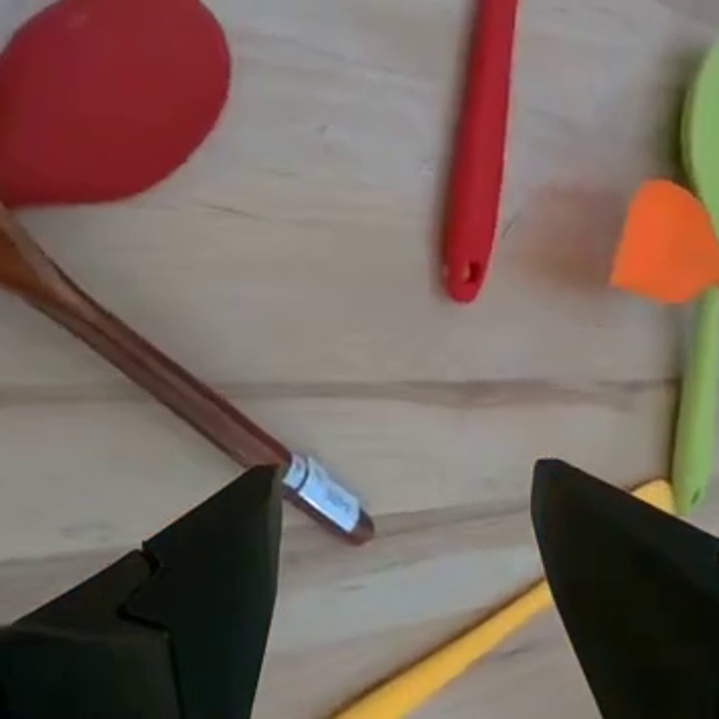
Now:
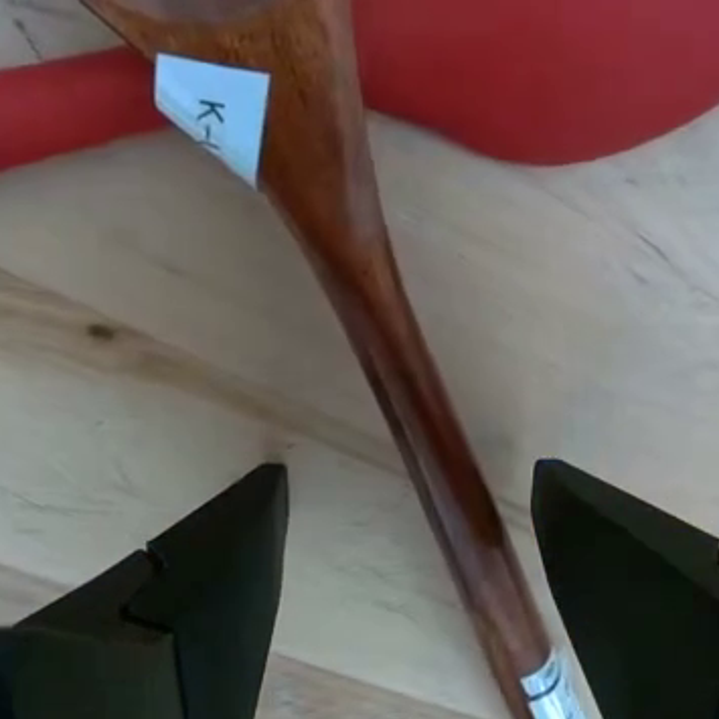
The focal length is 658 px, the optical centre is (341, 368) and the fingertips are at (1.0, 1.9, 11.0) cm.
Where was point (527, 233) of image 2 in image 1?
[148, 230]
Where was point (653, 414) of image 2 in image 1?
[270, 294]
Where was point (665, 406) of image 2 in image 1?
[280, 285]
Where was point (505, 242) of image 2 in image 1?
[135, 243]
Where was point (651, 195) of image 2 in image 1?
[208, 184]
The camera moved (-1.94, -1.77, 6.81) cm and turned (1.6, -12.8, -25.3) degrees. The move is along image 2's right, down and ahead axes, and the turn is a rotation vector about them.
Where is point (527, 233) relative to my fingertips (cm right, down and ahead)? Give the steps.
Same point in image 1: (148, 230)
Lens distortion: small
Corrected for the turn = (148, 230) rotated by (-1.6, 12.8, 25.3) degrees = (366, 217)
Shift in x = 366 - 527 = -161 px
Pixels from centre = 366 - 341 = 25 px
Depth = (focal length * move right - pixels from centre * move ahead) / shift = (658 * (-1.94) - 25 * 6.81) / (-161) = (-1276.52 - 170.25) / (-161) = -1446.77 / (-161) = 9.0 cm
Right of the camera = (x - centre x) * depth / focal length = (527 - 341) * 9.0 / 658 = 2.5 cm
Down from the camera = (y - centre y) * depth / focal length = (233 - 368) * 9.0 / 658 = -1.8 cm
From the fingertips = (right, down, depth) - fingertips = (2.5, -1.8, 9.0) - (1.0, 1.9, 11.0) = (1.5, -3.7, -2.0) cm
If I closed now, would that point be between the fingertips? no
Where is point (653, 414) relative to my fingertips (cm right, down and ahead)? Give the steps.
Same point in image 1: (270, 294)
Lens distortion: small
Corrected for the turn = (270, 294) rotated by (-1.6, 12.8, 25.3) degrees = (448, 320)
Shift in x = 448 - 653 = -205 px
Pixels from centre = 448 - 341 = 107 px
Depth = (focal length * move right - pixels from centre * move ahead) / shift = (658 * (-1.94) - 107 * 6.81) / (-205) = (-1276.52 - 728.67) / (-205) = -2005.19 / (-205) = 9.8 cm
Right of the camera = (x - centre x) * depth / focal length = (653 - 341) * 9.8 / 658 = 4.6 cm
Down from the camera = (y - centre y) * depth / focal length = (414 - 368) * 9.8 / 658 = 0.7 cm
From the fingertips = (right, down, depth) - fingertips = (4.6, 0.7, 9.8) - (1.0, 1.9, 11.0) = (3.6, -1.2, -1.2) cm
If I closed now, would that point be between the fingertips? maybe
